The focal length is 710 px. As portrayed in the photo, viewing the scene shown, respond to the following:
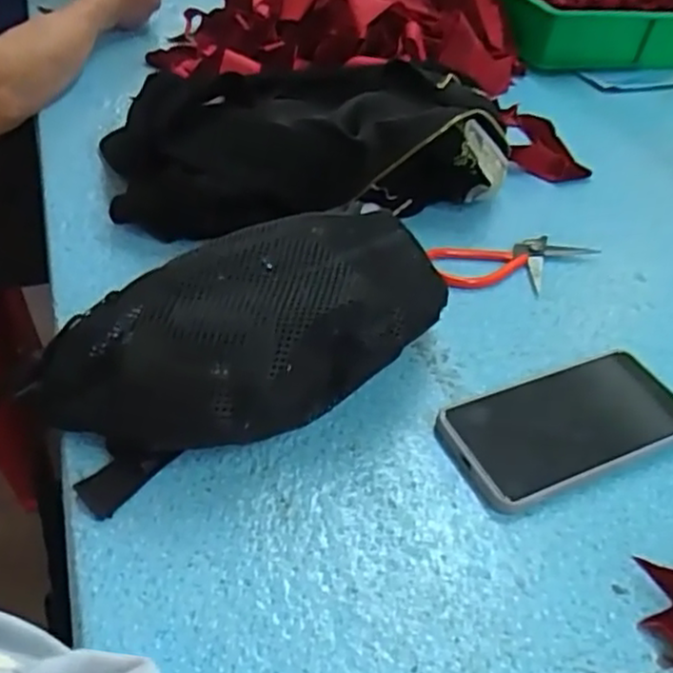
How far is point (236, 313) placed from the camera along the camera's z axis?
38.8cm

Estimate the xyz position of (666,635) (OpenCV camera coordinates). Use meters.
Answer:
(0.166, 0.149, 0.361)

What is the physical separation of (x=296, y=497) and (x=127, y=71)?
1.838 feet

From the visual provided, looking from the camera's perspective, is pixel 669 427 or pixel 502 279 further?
pixel 502 279

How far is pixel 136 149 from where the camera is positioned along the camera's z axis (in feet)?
1.81

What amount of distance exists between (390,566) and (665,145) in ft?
2.06

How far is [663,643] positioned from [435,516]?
0.13 metres

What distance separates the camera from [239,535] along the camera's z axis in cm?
37.9

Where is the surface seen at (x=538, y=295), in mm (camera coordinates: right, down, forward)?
(160, -33, 558)

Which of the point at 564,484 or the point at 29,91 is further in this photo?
the point at 29,91

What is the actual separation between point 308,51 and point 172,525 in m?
0.52

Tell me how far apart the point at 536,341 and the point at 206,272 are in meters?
0.26

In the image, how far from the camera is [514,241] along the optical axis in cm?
60.3

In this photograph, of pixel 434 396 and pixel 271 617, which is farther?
pixel 434 396

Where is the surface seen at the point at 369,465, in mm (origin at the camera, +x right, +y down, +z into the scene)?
(20, 76, 423)

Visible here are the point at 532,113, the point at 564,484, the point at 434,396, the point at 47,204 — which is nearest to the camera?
the point at 564,484

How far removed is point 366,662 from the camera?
340 millimetres

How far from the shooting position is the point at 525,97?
0.82 metres

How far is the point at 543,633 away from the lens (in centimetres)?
35.8

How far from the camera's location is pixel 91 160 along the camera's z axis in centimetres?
63.7

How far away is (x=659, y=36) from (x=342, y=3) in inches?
17.61

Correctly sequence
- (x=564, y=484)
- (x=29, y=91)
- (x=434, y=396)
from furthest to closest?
(x=29, y=91) → (x=434, y=396) → (x=564, y=484)

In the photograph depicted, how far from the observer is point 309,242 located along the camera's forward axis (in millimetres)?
430
